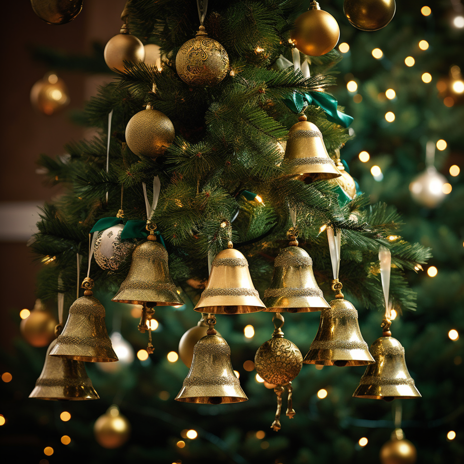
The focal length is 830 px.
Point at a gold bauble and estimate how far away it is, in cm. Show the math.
Position in the image: (201, 60)
Edges: (193, 38), (211, 84)
Apparent size = √((211 − 193)² + (84 − 38)²) = 49 px
Real size ≈ 5.6 cm
Distance from the camera = focal length × real size / apparent size = 830 × 5.6 / 49 = 94.9 cm
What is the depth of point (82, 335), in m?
0.95
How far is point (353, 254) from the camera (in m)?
1.01
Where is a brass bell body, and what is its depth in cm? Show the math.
Position in the image: (229, 286)
Edges: (228, 313), (231, 248)
Apparent size = √((231 − 228)² + (313 − 248)²) = 65 px
Real size ≈ 7.1 cm
Distance from the camera = focal length × real size / apparent size = 830 × 7.1 / 65 = 90.7 cm
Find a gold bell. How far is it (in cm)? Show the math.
Position in the image: (85, 331)
Edges: (84, 360), (87, 277)
Apparent size = √((87 − 84)² + (360 − 277)²) = 83 px
Real size ≈ 9.5 cm
Distance from the camera = focal length × real size / apparent size = 830 × 9.5 / 83 = 95.0 cm
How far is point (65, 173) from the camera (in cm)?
126.2
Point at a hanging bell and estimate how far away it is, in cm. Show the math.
Position in the image: (211, 374)
Edges: (210, 403), (212, 318)
Apparent size = √((212 − 210)² + (403 − 318)²) = 85 px
Real size ≈ 9.7 cm
Distance from the camera = focal length × real size / apparent size = 830 × 9.7 / 85 = 94.7 cm
